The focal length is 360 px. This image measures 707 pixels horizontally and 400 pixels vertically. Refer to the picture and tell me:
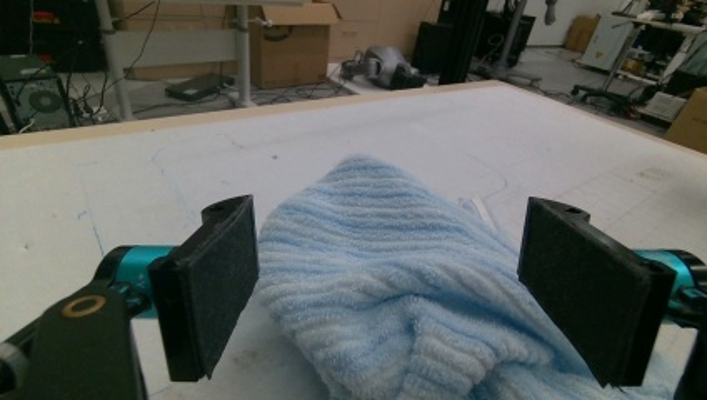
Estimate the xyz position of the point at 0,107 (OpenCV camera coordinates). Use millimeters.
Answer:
(-1169, -307, 1192)

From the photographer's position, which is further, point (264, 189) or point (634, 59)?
point (634, 59)

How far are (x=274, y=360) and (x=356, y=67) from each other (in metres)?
2.732

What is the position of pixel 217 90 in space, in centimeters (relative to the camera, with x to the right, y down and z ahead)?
(-81.4, -65.3, 215.5)

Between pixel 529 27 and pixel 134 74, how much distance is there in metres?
3.456

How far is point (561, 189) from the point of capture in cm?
35.4

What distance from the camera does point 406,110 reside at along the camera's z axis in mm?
485

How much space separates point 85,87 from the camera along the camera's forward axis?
1879 mm

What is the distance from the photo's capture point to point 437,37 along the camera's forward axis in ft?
9.111

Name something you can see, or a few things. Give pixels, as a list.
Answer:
- towel [392, 267]

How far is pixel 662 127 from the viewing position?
278.4 centimetres

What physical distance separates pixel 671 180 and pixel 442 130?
0.862ft

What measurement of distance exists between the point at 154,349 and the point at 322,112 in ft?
1.086

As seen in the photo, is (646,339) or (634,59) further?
(634,59)

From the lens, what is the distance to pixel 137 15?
5.545 ft

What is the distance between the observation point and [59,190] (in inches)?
9.93

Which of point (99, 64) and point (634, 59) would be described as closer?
point (99, 64)

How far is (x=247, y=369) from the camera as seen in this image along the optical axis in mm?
163
